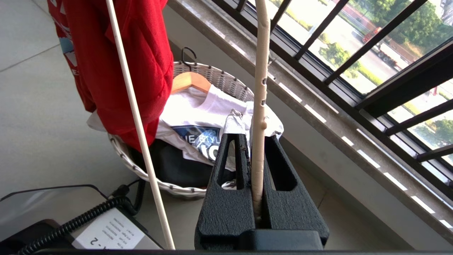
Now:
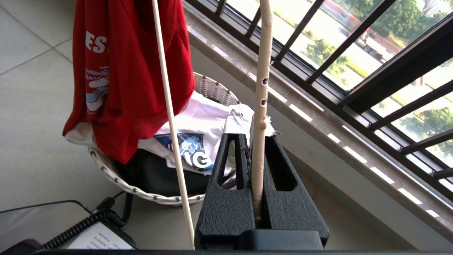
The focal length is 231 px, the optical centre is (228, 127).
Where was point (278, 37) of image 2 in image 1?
[296, 37]
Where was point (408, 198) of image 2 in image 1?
[421, 206]
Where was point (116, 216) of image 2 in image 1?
[130, 204]
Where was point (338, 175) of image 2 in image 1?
[349, 179]
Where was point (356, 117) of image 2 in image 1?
[372, 120]
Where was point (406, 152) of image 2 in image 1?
[421, 160]
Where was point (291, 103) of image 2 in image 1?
[306, 103]
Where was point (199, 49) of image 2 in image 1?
[218, 45]
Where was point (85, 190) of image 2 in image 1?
[99, 177]
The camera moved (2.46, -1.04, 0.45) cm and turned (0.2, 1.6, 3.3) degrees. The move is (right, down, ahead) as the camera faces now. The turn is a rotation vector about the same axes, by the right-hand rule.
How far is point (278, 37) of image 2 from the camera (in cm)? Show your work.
Same point in image 1: (296, 37)
Lens distortion: small
Without the rotation = (296, 37) rotated by (-0.2, -1.6, -3.3) degrees = (284, 35)
Shift in x = 284 - 278 = 6 px, too small to triangulate
Depth by eye ≈ 78.6 cm
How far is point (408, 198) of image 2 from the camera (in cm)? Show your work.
Same point in image 1: (421, 206)
Lens distortion: small
Without the rotation = (421, 206) rotated by (-0.2, -1.6, -3.3) degrees = (415, 194)
Shift in x = 415 - 408 = 7 px, too small to triangulate
Depth by eye ≈ 75.1 cm
